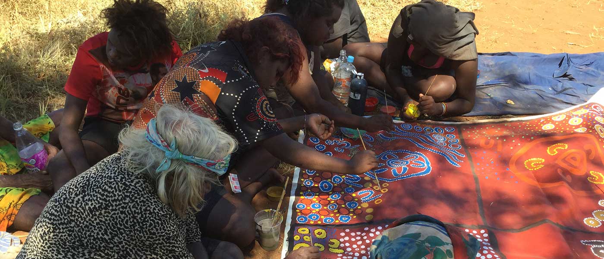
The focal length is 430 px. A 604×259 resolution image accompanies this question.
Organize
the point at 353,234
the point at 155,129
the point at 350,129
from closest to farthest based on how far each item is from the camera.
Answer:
the point at 155,129 → the point at 353,234 → the point at 350,129

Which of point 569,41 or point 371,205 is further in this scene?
point 569,41

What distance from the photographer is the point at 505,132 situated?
3771 millimetres

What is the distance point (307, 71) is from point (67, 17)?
3.95m

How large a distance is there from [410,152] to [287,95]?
1.13 meters

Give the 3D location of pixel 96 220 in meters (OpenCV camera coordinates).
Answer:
(-0.79, 0.35, 1.67)

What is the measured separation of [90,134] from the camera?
10.1 feet

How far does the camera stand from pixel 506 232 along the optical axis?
279cm

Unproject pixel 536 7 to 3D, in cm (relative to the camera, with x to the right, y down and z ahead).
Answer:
(391, -203, 722)

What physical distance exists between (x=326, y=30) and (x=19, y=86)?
122 inches

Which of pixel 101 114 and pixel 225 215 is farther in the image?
pixel 101 114

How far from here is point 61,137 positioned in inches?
114

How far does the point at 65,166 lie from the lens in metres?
2.96

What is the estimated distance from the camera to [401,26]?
4.18 metres

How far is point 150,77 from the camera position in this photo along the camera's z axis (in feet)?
10.1

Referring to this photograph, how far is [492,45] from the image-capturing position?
19.7 feet

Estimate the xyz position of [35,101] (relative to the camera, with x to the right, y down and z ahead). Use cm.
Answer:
(-254, -27, 414)

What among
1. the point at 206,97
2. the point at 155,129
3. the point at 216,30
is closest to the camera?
the point at 155,129

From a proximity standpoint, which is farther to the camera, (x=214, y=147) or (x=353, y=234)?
(x=353, y=234)

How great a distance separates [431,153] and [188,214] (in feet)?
7.13

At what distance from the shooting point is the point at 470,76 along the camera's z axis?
4.01 m

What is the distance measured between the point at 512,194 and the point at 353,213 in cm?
117

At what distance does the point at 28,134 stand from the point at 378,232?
99.2 inches
